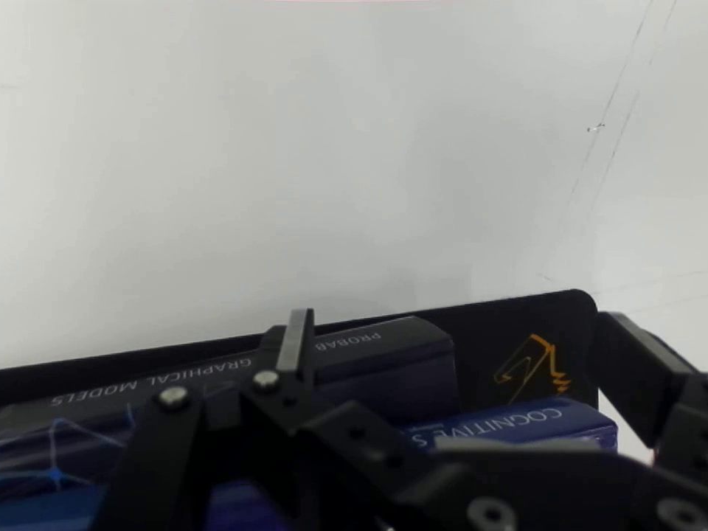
The depth of pixel (287, 413) exceeds that of pixel (645, 505) by 3.0 centimeters.
Measured from the camera, pixel (45, 428) is 18.7 centimeters away.
Between pixel (80, 291) and pixel (348, 318), the more distant from the lens is pixel (348, 318).
The depth at pixel (412, 40) is 26.4 centimeters.
By my estimate, pixel (154, 102) is 23.0 centimeters from the camera.
Between pixel (412, 40) and pixel (287, 413), the distance is 22.4 centimeters.
